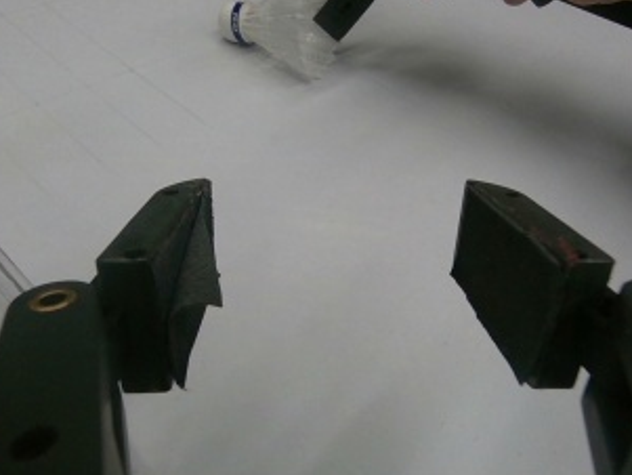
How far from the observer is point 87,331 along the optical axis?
65 millimetres

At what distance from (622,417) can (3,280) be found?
0.672 feet

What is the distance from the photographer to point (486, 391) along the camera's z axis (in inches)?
6.95

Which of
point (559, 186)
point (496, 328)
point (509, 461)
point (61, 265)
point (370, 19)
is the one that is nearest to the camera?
point (496, 328)

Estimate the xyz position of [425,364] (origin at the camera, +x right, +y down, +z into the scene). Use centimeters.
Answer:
(4.4, 5.1, 18.1)

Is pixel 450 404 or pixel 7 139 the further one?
pixel 7 139

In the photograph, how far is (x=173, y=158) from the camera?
0.24 m

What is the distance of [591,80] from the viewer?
35.3cm

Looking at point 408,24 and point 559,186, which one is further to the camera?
point 408,24

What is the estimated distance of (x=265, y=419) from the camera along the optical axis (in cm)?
15.9

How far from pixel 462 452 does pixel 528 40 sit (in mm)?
352

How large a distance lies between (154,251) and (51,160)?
0.19 meters

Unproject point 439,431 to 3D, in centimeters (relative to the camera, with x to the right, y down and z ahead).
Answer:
(4.5, 7.1, 16.4)

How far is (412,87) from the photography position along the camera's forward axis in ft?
1.03

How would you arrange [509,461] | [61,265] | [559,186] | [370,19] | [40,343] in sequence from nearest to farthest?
[40,343]
[509,461]
[61,265]
[559,186]
[370,19]

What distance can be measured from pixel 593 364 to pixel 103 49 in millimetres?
320

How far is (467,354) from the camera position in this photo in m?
0.19

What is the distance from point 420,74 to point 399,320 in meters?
0.21

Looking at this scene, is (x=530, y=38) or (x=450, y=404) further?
(x=530, y=38)

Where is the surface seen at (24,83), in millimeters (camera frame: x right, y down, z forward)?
(-169, -89, 262)

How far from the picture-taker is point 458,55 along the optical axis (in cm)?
35.0

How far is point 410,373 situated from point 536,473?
0.06 meters

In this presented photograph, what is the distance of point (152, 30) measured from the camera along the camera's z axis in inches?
12.47
